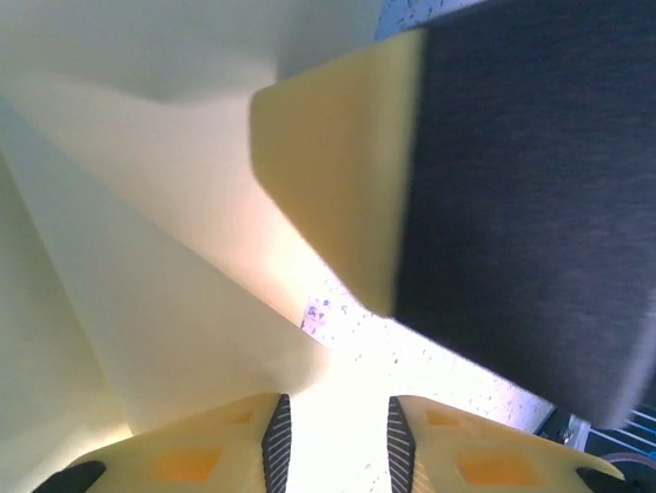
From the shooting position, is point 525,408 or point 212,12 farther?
point 525,408

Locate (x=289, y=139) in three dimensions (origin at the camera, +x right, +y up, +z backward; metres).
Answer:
(-0.006, 0.016, -0.068)

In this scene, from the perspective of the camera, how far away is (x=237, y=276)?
11.0cm

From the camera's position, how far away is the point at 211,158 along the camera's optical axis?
0.318 ft

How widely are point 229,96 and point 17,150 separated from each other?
1.62 inches

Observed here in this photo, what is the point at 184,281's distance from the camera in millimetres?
99

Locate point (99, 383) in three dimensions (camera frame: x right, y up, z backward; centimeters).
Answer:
(-4.5, -2.7, -9.0)

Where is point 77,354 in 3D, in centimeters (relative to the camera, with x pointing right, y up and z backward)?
(-4.7, -2.0, -8.5)

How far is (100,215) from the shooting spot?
8.3 cm

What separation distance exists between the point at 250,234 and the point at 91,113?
0.043 meters

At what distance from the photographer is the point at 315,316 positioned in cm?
13.5

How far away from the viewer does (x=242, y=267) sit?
0.361ft

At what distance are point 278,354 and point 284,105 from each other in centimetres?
7.8

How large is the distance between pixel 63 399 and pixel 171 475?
0.115 ft

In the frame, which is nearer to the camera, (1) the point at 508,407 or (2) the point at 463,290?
(2) the point at 463,290

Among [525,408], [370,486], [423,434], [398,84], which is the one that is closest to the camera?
[398,84]

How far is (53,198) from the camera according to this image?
0.251ft

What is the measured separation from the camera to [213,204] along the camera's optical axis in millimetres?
100

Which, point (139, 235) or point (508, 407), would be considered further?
point (508, 407)

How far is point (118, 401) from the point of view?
94mm

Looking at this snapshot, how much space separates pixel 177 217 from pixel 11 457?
52 mm

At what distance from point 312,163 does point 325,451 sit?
0.123 metres

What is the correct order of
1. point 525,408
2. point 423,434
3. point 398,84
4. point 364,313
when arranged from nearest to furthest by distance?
point 398,84
point 423,434
point 364,313
point 525,408
